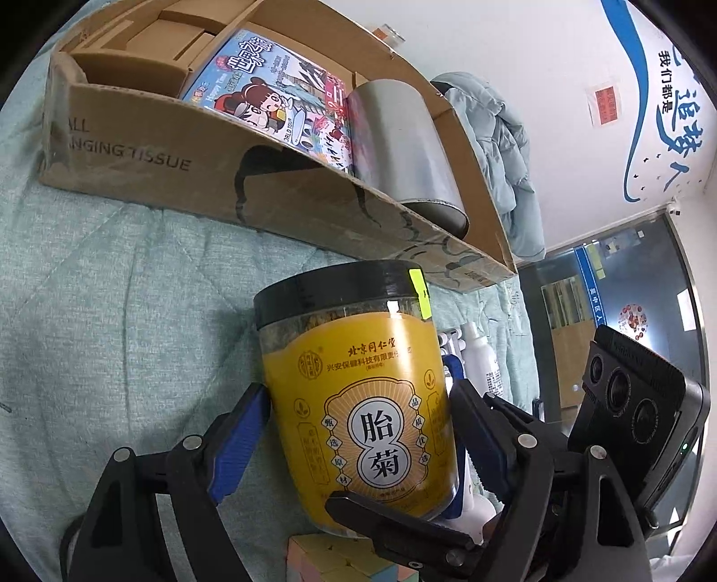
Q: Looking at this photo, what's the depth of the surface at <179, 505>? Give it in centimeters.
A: 4.6
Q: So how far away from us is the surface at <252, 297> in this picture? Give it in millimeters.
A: 157
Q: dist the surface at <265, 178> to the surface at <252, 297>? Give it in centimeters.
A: 7.0
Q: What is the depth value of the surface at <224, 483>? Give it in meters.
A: 0.067
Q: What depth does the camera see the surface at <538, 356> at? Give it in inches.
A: 92.6
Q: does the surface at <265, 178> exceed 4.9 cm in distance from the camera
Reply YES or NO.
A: YES
